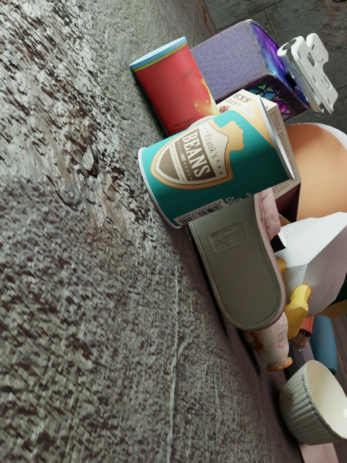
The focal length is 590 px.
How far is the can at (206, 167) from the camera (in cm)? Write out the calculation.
Edge pixels: (152, 199), (276, 127)
Actual size ~ 15.9 cm
Size in pixels = sqrt((276 - 152)**2 + (199 - 127)**2) = 143 px
Depth = focal length * actual size / size in pixels = 590 * 15.9 / 143 = 65.6 cm
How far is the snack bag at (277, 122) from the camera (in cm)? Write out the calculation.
Edge pixels: (238, 90), (298, 185)
Actual size ~ 17.3 cm
Size in pixels = sqrt((298 - 238)**2 + (185 - 90)**2) = 112 px
Depth = focal length * actual size / size in pixels = 590 * 17.3 / 112 = 91.1 cm
